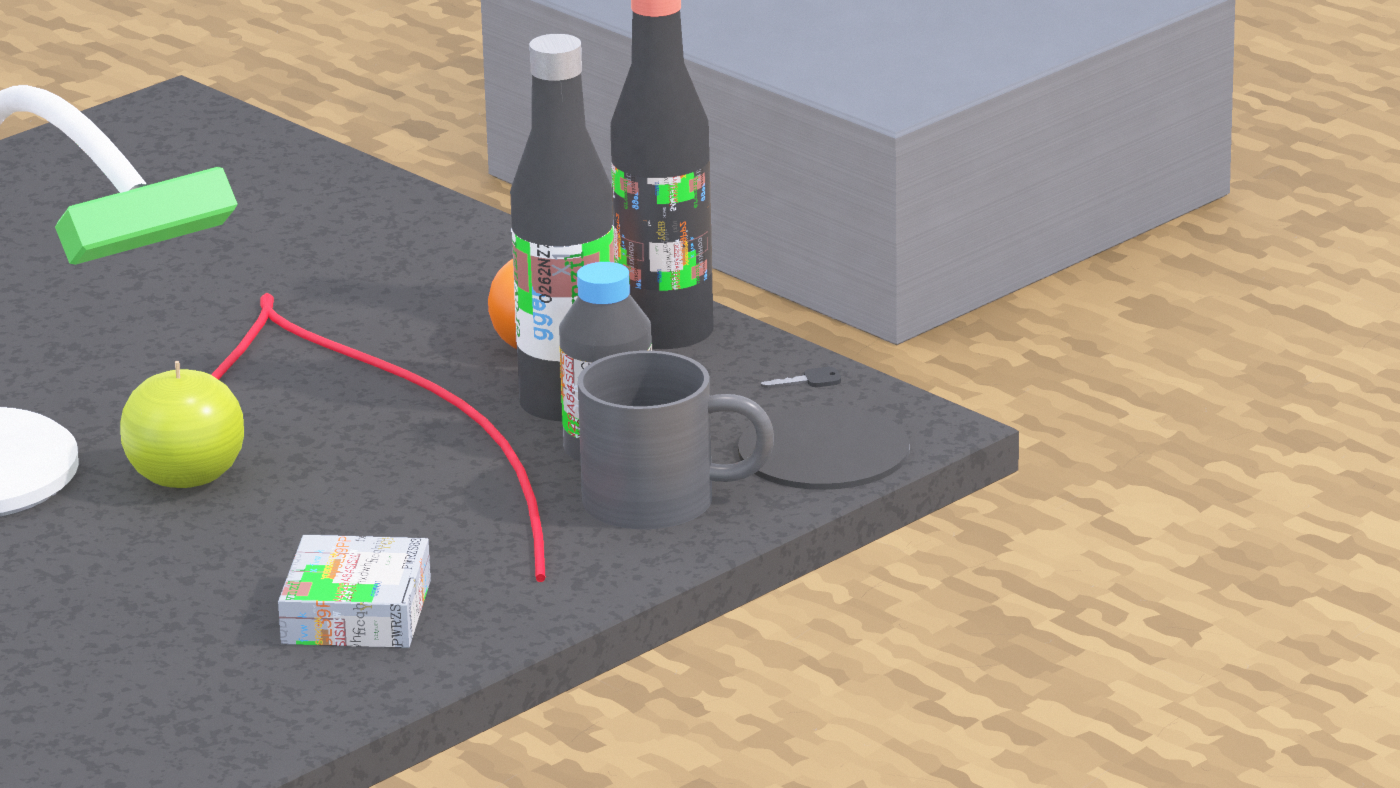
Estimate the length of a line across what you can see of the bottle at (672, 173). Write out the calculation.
Actual size ≈ 5.9 cm
Opposite edges: (612, 175), (709, 172)
Size in the image = √((709 - 612)² + (175 - 172)²) = 97 px
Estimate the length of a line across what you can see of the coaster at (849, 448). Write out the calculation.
Actual size ≈ 8.0 cm
Opposite edges: (773, 448), (909, 448)
Size in the image = 909 - 773 = 136 px
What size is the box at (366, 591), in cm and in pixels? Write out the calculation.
Actual size ≈ 7.9 cm
Opposite edges: (283, 589), (425, 593)
Size in the image = √((425 - 283)² + (593 - 589)²) = 142 px
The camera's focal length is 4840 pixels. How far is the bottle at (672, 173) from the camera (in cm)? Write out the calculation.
Depth = focal length × actual size / size in the image = 4840 × 5.9 / 97 = 294.4 cm
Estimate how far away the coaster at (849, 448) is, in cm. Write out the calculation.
Depth = focal length × actual size / size in the image = 4840 × 8.0 / 136 = 284.7 cm
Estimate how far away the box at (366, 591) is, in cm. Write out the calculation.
Depth = focal length × actual size / size in the image = 4840 × 7.9 / 142 = 269.3 cm
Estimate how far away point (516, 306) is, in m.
2.88
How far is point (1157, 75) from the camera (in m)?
4.55
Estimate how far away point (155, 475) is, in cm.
279.8
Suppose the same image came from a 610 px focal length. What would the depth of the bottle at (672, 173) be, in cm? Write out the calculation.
Depth = focal length × actual size / size in the image = 610 × 5.9 / 97 = 37.1 cm
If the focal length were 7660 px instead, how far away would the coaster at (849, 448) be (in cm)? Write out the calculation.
Depth = focal length × actual size / size in the image = 7660 × 8.0 / 136 = 450.6 cm
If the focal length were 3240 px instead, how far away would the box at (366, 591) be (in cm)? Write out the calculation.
Depth = focal length × actual size / size in the image = 3240 × 7.9 / 142 = 180.3 cm
